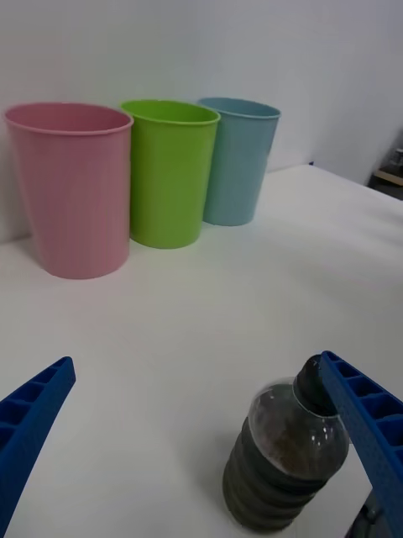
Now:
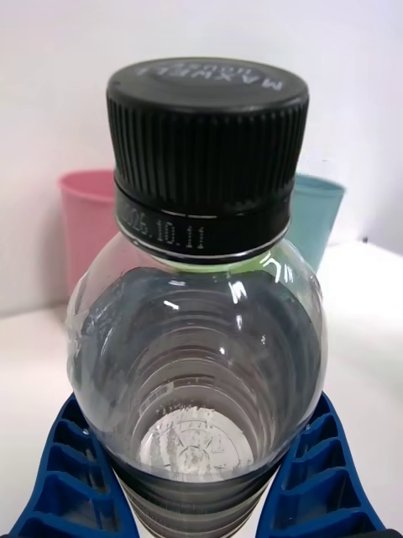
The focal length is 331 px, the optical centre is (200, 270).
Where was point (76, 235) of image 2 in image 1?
[30, 168]
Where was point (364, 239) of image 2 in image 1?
[310, 163]
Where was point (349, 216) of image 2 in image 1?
[295, 141]
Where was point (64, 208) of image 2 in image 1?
[14, 142]
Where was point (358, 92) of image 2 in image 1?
[297, 9]
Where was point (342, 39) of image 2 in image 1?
out of view
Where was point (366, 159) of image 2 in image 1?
[308, 82]
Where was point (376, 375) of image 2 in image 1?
[305, 276]
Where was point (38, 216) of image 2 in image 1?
out of view
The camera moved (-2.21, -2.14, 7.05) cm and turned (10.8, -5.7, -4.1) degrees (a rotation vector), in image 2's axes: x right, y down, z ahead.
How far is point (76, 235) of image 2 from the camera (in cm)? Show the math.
Same point in image 1: (30, 168)
Lens distortion: small
Without the rotation = (30, 168) rotated by (-10.8, 5.7, 4.1) degrees = (80, 226)
Disparity in y = 226 − 235 = -9 px, too small to triangulate
Estimated depth ≈ 38.4 cm
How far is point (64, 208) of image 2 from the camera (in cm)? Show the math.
Same point in image 1: (14, 142)
Lens distortion: small
Without the rotation = (14, 142) rotated by (-10.8, 5.7, 4.1) degrees = (70, 203)
Disparity in x = 70 − 64 = 6 px, too small to triangulate
Estimated depth ≈ 38.5 cm
